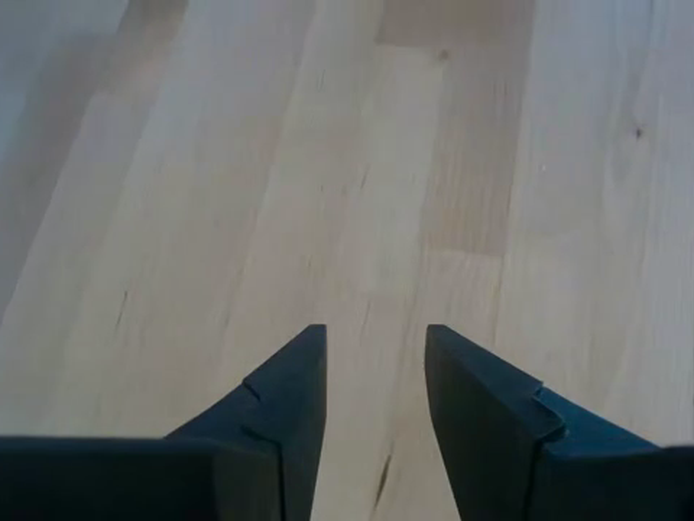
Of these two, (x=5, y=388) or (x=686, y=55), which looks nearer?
(x=5, y=388)

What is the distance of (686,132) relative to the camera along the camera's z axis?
0.872 feet

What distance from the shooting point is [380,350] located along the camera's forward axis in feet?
0.81

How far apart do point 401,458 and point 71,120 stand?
29.9 centimetres

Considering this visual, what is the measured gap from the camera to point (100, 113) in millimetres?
310

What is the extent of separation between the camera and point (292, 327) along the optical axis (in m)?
0.25

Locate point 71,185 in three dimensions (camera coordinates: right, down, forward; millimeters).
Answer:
(-178, -48, 295)

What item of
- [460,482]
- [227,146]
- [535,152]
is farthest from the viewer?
[227,146]

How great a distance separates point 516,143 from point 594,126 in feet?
0.15

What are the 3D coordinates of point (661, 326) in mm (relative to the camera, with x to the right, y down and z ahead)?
(157, 33, 237)

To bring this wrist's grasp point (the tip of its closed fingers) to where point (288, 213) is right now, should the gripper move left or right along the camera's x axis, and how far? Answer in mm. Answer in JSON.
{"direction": "left", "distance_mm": 41}

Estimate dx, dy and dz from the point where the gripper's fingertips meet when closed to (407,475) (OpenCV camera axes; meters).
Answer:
(0.023, 0.084, 0.118)

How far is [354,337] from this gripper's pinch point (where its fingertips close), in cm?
14.1

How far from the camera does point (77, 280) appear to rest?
27.5cm

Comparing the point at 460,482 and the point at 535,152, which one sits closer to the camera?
the point at 460,482

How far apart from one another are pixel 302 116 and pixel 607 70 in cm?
18.4

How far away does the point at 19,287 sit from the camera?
277 mm

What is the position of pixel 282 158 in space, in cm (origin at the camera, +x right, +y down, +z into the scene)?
(-4.0, -6.2, 28.6)

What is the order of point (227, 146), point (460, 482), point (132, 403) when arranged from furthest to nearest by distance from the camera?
point (227, 146) > point (132, 403) > point (460, 482)

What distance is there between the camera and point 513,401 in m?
0.07

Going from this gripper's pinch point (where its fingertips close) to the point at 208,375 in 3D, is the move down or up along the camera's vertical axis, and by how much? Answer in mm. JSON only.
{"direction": "down", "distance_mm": 42}

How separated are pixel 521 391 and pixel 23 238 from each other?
0.32 meters

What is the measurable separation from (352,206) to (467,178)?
0.222ft

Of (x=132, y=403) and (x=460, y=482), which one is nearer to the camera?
(x=460, y=482)

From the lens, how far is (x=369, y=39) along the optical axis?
30.5cm

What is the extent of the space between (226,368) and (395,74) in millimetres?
204

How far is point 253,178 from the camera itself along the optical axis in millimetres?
284
